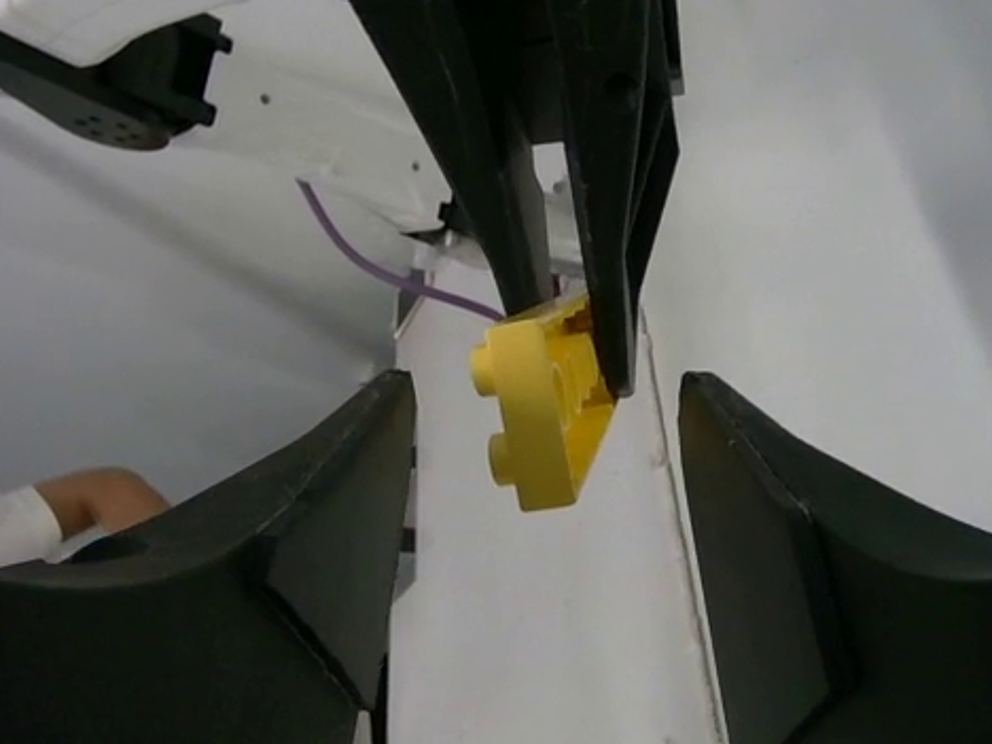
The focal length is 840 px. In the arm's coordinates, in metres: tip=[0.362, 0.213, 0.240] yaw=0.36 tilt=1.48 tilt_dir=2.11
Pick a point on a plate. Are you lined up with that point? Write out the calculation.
Plate: at (550, 424)
Going straight down, the gripper lands at: (544, 390)
Offset right in the image ≈ 0.006 m
Offset up in the image ≈ -0.009 m
Image right, in the arm's axes = (cos(yaw), sin(yaw)) = (cos(0.36), sin(0.36)) = (0.936, 0.352)
Image up, in the arm's axes = (-sin(yaw), cos(yaw)) = (-0.352, 0.936)
Move = offset right × image right + offset up × image up = 0.006 × (0.936, 0.352) + (-0.009) × (-0.352, 0.936) = (0.009, -0.006) m
New position = tip + move = (0.362, 0.213) + (0.009, -0.006) = (0.371, 0.207) m
Distance to move = √(0.009² + (-0.006)²) = 0.011 m
Lined up (within 0.02 m)? 0.011 < 0.02, so yes
